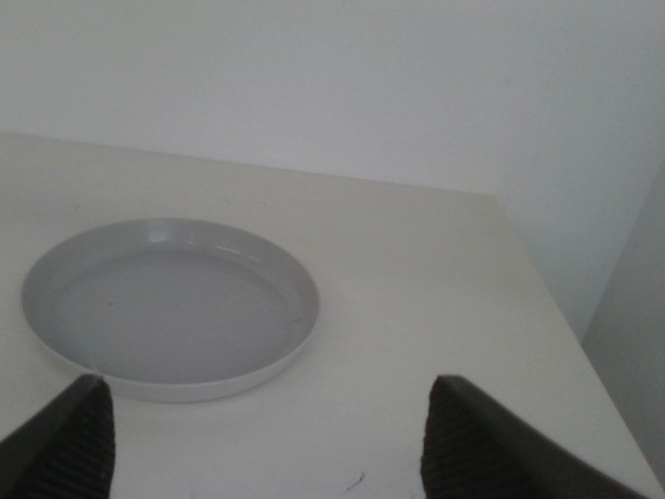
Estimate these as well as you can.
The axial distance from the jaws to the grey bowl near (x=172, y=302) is 27.9 centimeters.
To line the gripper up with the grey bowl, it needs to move 5.4 centimeters to the left.
